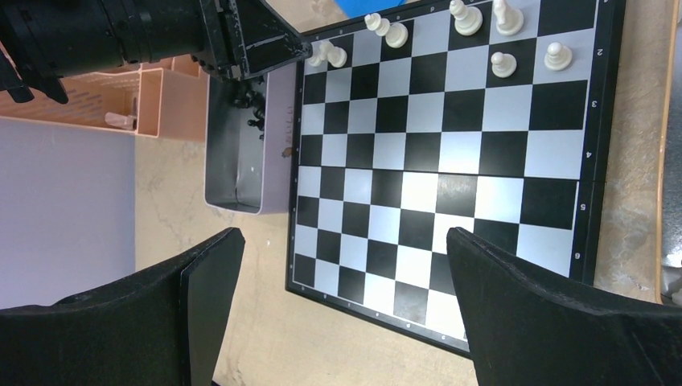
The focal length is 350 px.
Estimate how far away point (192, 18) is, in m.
0.245
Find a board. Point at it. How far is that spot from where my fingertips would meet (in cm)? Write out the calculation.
Where the fingertips would meet: pixel (343, 234), depth: about 15.0 cm
Board: pixel (441, 146), depth: about 27.7 cm
Forward = object depth - fingertip depth = 27.7 - 15.0 = 12.7 cm
Right of the fingertips: about 7.6 cm
Down from the fingertips: about -5.6 cm
Straight-line distance = sqrt(forward^2 + right^2 + down^2) = sqrt(12.7^2 + 7.6^2 + (-5.6)^2) = 15.8 cm
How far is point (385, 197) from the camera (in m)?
0.310
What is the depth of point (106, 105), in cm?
63.7
